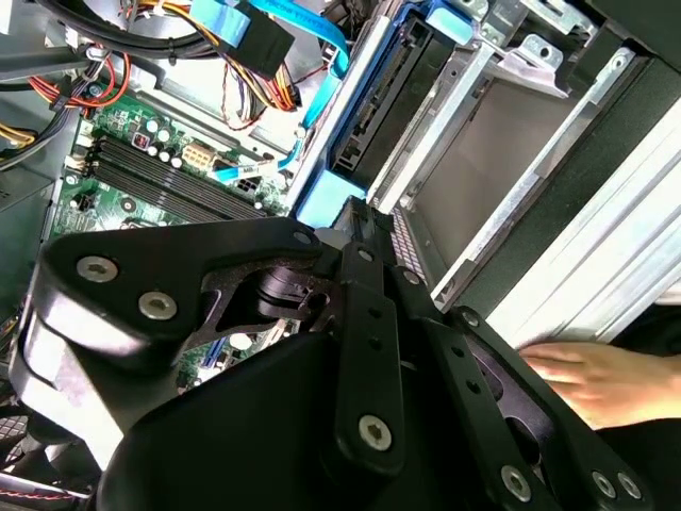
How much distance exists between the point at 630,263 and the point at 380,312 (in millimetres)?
385

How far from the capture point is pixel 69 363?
66 mm

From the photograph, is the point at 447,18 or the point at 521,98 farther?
the point at 521,98

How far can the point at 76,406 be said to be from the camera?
6.8 cm

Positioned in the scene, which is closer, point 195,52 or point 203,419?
point 203,419

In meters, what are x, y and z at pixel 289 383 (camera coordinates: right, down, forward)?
(-0.009, 0.023, 0.074)

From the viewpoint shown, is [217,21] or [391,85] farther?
[391,85]

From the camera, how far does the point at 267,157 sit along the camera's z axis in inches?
12.64

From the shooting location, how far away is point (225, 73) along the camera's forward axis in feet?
0.956

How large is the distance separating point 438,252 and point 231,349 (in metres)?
0.232

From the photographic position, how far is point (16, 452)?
11.51 inches

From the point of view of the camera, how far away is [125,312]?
65 millimetres

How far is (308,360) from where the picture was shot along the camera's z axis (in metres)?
0.082

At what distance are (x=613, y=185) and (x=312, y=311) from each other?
0.338m

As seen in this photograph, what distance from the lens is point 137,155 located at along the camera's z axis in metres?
0.305

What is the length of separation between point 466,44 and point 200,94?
20.9cm

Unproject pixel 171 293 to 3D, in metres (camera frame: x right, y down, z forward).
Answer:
(-0.029, 0.007, 0.073)
